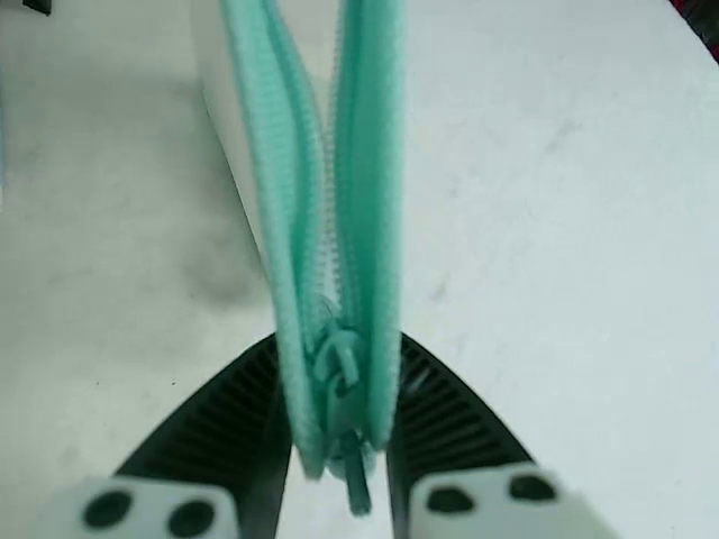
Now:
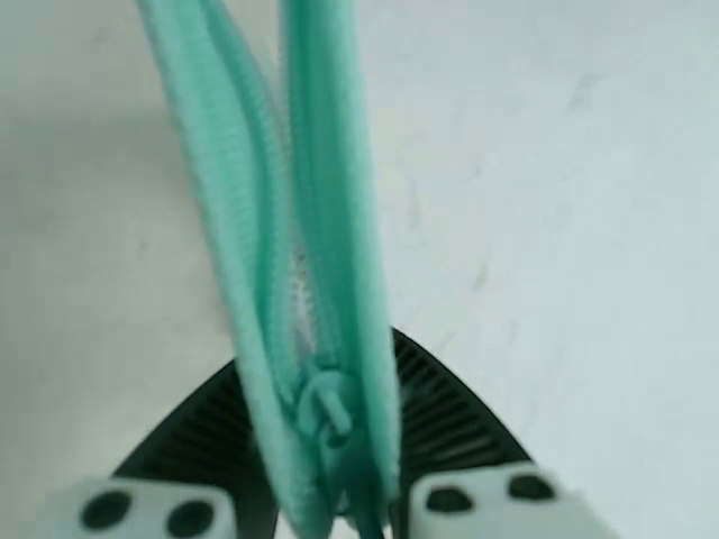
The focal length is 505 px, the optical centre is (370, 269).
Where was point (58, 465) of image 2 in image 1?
[1, 419]
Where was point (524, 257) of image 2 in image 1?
[467, 295]
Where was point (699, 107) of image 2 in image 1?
[625, 196]
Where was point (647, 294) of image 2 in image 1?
[563, 345]
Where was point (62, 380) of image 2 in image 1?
[23, 337]
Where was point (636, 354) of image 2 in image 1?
[547, 395]
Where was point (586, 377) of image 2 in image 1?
[503, 409]
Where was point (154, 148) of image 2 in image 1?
[158, 138]
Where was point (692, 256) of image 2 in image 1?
[603, 318]
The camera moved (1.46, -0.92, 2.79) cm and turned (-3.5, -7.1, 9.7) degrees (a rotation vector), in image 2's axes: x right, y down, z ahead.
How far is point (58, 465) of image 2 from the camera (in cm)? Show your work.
Match in image 1: (1, 419)
Lens distortion: small
Without the rotation = (1, 419) rotated by (3.5, 7.1, -9.7) degrees = (119, 426)
Disparity in x = 119 - 58 = 61 px
Pixels from centre = 119 - 370 = -251 px
Depth = (focal length * move right - pixels from centre * move ahead) / disparity = (505 * 1.46 - (-251) * 2.79) / 61 = (737.3 - (-700.29)) / 61 = 1437.59 / 61 = 23.6 cm
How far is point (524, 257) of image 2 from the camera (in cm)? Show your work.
Match in image 1: (467, 295)
Lens distortion: small
Without the rotation = (467, 295) rotated by (3.5, 7.1, -9.7) degrees = (534, 242)
Disparity in y = 242 - 257 = -15 px
Pixels from centre = 242 - 269 = -27 px
Depth = (focal length * move down - pixels from centre * move ahead) / disparity = (505 * (-0.92) - (-27) * 2.79) / (-15) = (-464.6 - (-75.33)) / (-15) = -389.27 / (-15) = 26.0 cm
